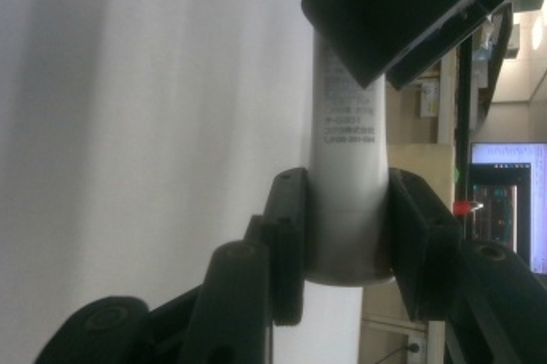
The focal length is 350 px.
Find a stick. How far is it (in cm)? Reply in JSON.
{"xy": [348, 115], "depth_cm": 8.2}
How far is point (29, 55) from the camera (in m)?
0.10
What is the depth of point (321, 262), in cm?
7.9
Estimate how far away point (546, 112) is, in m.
3.69
